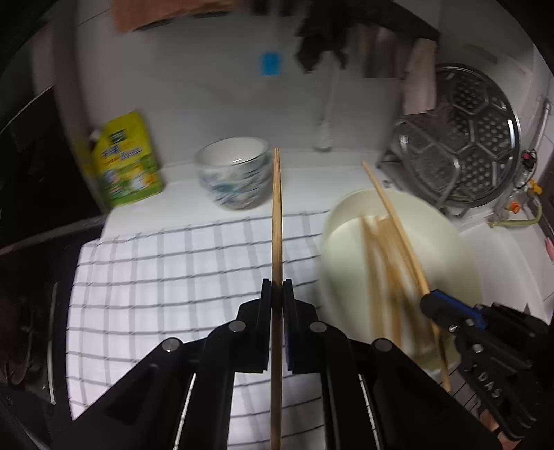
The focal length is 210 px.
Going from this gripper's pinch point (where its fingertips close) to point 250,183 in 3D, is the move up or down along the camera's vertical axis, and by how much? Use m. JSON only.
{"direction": "up", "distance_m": 0.106}

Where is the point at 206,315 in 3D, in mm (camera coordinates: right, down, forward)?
(-89, 106, 247)

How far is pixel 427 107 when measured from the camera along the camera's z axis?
0.289 metres

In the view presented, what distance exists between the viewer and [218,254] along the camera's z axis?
302 mm

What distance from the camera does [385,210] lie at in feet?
1.115

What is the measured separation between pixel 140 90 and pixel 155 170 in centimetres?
17.1

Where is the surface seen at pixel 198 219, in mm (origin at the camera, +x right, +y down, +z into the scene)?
(-134, -22, 348)

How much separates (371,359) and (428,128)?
487 millimetres

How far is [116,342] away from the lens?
0.643 feet

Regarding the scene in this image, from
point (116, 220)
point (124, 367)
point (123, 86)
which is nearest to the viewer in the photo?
point (124, 367)

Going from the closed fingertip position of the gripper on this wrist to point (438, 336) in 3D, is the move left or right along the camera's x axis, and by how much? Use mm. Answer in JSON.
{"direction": "right", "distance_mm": 127}

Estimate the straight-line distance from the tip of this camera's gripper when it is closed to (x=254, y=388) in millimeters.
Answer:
159

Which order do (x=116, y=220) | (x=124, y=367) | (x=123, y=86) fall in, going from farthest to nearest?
1. (x=116, y=220)
2. (x=123, y=86)
3. (x=124, y=367)

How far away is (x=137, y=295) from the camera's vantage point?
0.808ft

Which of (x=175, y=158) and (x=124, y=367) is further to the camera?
(x=175, y=158)

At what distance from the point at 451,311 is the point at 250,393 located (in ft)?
0.712

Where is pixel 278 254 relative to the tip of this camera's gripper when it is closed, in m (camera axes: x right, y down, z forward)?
(0.002, -0.020, 0.005)

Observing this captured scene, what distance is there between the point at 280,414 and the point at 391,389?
0.277 ft

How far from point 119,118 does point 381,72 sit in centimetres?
51.0

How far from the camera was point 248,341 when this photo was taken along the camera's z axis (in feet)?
0.247

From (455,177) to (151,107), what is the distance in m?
0.577

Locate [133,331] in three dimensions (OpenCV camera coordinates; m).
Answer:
(-0.191, 0.132, 0.214)

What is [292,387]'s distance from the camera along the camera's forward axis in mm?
198

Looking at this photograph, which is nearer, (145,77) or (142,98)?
(145,77)

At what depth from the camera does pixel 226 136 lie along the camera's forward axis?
0.375m

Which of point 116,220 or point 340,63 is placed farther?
point 116,220

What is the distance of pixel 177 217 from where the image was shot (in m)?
0.349
